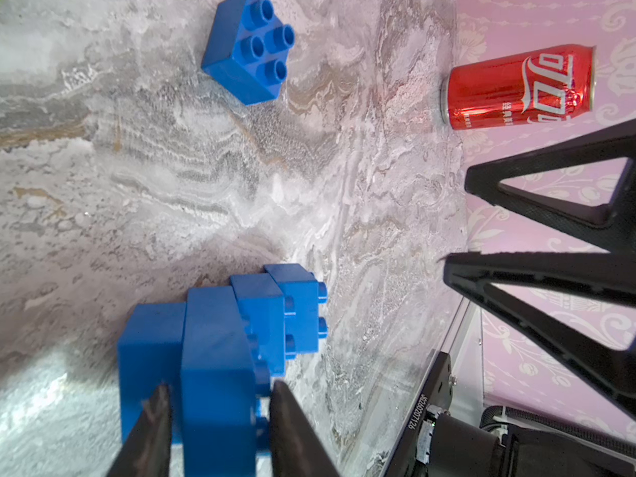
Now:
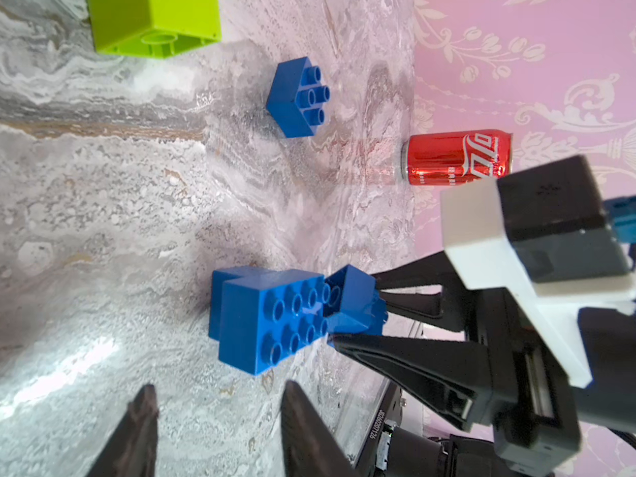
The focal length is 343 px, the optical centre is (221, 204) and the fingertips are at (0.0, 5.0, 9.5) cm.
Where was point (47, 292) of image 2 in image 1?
out of view
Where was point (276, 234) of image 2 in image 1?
[239, 234]
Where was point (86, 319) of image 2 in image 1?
out of view
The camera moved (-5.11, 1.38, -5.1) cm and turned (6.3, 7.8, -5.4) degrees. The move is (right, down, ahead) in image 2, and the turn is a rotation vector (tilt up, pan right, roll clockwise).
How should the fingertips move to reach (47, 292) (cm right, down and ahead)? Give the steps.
Same point in image 1: out of view, so can't triangulate
Estimated depth ≈ 10.9 cm
Right of the camera ≈ -5.5 cm
Down from the camera ≈ 2.6 cm
Offset = (right, down, depth) - fingertips = (-5.5, 2.6, 10.9) - (0.0, 5.0, 9.5) = (-5.5, -2.4, 1.4) cm
If I closed now, would that point be between the fingertips? no
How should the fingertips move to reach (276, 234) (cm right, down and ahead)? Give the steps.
Same point in image 1: (239, 234)
Lens distortion: small
Without the rotation = (239, 234) rotated by (-6.3, -7.8, 5.4) degrees = (187, 272)
Disparity in x = 187 - 276 = -89 px
Pixels from centre = 187 - 221 = -34 px
Depth = (focal length * move right - pixels from centre * move ahead) / disparity = (343 * (-5.11) - (-34) * (-5.1)) / (-89) = (-1752.73 - 173.4) / (-89) = -1926.13 / (-89) = 21.6 cm
Right of the camera = (x - centre x) * depth / focal length = (276 - 221) * 21.6 / 343 = 3.5 cm
Down from the camera = (y - centre y) * depth / focal length = (234 - 204) * 21.6 / 343 = 1.9 cm
Offset = (right, down, depth) - fingertips = (3.5, 1.9, 21.6) - (0.0, 5.0, 9.5) = (3.5, -3.1, 12.1) cm
If I closed now, would that point be between the fingertips? no
